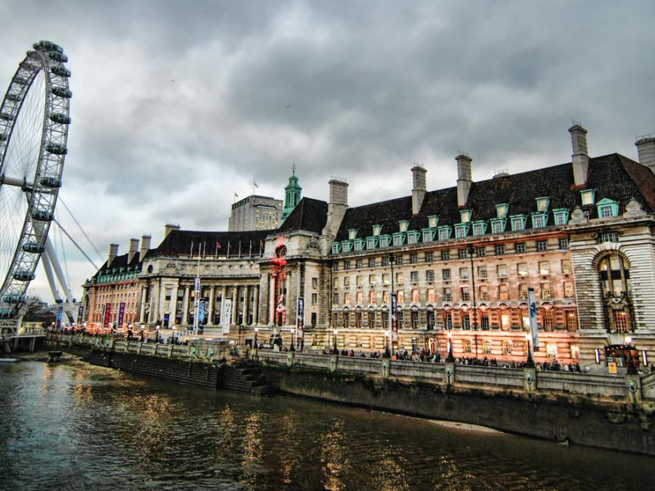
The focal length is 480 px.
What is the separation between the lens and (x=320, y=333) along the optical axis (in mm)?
69865

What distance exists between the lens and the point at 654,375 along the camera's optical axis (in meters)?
28.0

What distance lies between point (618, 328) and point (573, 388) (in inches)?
621

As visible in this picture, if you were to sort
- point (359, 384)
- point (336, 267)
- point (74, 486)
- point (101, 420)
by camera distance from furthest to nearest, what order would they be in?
point (336, 267), point (359, 384), point (101, 420), point (74, 486)

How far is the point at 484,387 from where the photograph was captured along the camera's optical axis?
34601 mm

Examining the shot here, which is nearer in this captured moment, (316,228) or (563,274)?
(563,274)

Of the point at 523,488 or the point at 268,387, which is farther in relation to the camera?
the point at 268,387

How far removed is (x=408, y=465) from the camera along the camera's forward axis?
25680 millimetres

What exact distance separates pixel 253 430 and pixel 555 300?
32.7 m

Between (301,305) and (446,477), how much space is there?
39.7 metres

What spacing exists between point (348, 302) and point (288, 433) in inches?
1443

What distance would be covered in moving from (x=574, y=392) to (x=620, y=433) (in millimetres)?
3210

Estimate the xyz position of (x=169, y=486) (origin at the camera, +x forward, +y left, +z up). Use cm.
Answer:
(2221, 737, -1128)

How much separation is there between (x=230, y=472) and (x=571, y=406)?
2132cm

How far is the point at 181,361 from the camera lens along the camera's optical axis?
5894 centimetres

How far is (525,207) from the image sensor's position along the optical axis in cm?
5386

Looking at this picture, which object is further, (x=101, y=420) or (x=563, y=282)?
(x=563, y=282)

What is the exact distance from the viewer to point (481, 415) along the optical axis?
3429 cm

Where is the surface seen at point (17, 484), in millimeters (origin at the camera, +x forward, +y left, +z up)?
(22123, 14432, -11148)

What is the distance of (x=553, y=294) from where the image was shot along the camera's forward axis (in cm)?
4843

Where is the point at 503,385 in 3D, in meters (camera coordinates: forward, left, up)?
(33.70, -12.41, -9.89)

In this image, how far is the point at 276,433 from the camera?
106ft

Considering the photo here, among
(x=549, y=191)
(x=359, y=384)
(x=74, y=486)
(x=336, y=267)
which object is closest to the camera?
(x=74, y=486)
